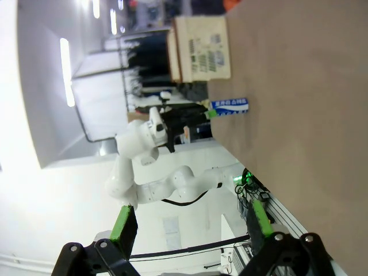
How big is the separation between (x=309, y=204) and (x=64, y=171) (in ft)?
6.146

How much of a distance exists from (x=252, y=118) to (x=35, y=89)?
88.31 inches

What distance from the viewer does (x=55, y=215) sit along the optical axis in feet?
5.902

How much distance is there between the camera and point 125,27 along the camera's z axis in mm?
2381

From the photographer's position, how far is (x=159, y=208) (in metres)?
1.780

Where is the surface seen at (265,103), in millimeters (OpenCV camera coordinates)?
(222, -110, 549)

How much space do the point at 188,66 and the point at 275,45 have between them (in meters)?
0.361

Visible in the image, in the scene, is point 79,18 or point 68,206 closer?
point 68,206

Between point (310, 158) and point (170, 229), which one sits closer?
point (310, 158)

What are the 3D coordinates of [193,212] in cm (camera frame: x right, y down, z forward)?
(6.6, 62.4, 181.6)

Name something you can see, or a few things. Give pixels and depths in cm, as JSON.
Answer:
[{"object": "can", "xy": [230, 106], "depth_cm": 64.3}]

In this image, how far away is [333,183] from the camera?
319 mm

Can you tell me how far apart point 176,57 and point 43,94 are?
2078mm

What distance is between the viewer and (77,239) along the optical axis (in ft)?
6.224

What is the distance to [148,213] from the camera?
178.5 centimetres

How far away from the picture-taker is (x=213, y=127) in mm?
1190

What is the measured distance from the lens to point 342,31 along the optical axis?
0.235 m

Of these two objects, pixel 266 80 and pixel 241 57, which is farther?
pixel 241 57
